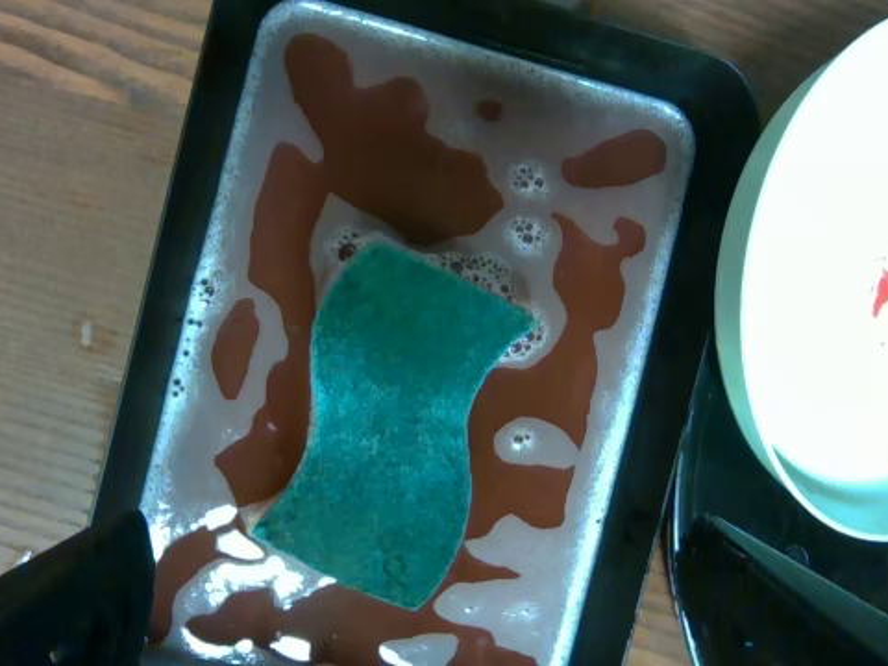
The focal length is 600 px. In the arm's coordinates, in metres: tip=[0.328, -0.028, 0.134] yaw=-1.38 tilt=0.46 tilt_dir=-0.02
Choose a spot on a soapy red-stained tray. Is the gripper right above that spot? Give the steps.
Soapy red-stained tray: pixel (500, 135)
Where the gripper would land: (380, 428)
Error right in the image ≈ 0.046 m
Error up in the image ≈ 0.111 m
Image right, in the arm's axes = (cos(yaw), sin(yaw)) = (cos(-1.38), sin(-1.38)) = (0.190, -0.982)
Image up, in the arm's axes = (-sin(yaw), cos(yaw)) = (0.982, 0.190)
Move = error right × image right + error up × image up = 0.046 × (0.190, -0.982) + 0.111 × (0.982, 0.190) = (0.118, -0.024) m
New position = tip + move = (0.328, -0.028) + (0.118, -0.024) = (0.446, -0.052) m
Distance to move = √(0.118² + (-0.024)²) = 0.120 m
Lined up (within 0.02 m)? 0.120 ≥ 0.02, so no
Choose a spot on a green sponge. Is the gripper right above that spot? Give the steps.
Green sponge: pixel (415, 332)
Where the gripper would land: (380, 428)
Error right in the image ≈ 0.012 m
Error up in the image ≈ 0.034 m
Image right, in the arm's axes = (cos(yaw), sin(yaw)) = (cos(-1.38), sin(-1.38)) = (0.190, -0.982)
Image up, in the arm's axes = (-sin(yaw), cos(yaw)) = (0.982, 0.190)
Move = error right × image right + error up × image up = 0.012 × (0.190, -0.982) + 0.034 × (0.982, 0.190) = (0.036, -0.005) m
New position = tip + move = (0.328, -0.028) + (0.036, -0.005) = (0.364, -0.033) m
Distance to move = √(0.036² + (-0.005)²) = 0.036 m
Lined up (within 0.02 m)? 0.036 ≥ 0.02, so no
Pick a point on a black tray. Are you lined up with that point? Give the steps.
Black tray: pixel (526, 28)
Where the gripper would land: (380, 428)
Error right in the image ≈ 0.052 m
Error up in the image ≈ 0.146 m
Image right, in the arm's axes = (cos(yaw), sin(yaw)) = (cos(-1.38), sin(-1.38)) = (0.190, -0.982)
Image up, in the arm's axes = (-sin(yaw), cos(yaw)) = (0.982, 0.190)
Move = error right × image right + error up × image up = 0.052 × (0.190, -0.982) + 0.146 × (0.982, 0.190) = (0.153, -0.023) m
New position = tip + move = (0.328, -0.028) + (0.153, -0.023) = (0.481, -0.051) m
Distance to move = √(0.153² + (-0.023)²) = 0.155 m
Lined up (within 0.02 m)? 0.155 ≥ 0.02, so no
